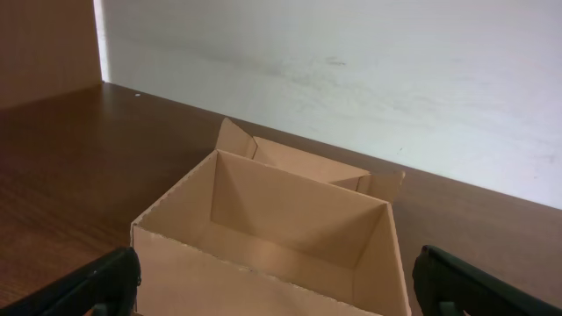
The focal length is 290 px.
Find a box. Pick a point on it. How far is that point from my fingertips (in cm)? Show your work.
Where the fingertips would meet: pixel (279, 259), depth ≈ 9.5 cm
Box: pixel (262, 241), depth ≈ 33.7 cm
Forward = object depth − fingertip depth = 33.7 − 9.5 = 24.2 cm
Right of the fingertips ≈ -2.3 cm
Down from the fingertips ≈ 6.5 cm
Straight-line distance = √(forward² + right² + down²) = √(24.2² + (-2.3)² + 6.5²) = 25.2 cm
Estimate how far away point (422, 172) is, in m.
0.60
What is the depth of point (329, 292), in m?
0.29
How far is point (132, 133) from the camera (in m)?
0.50
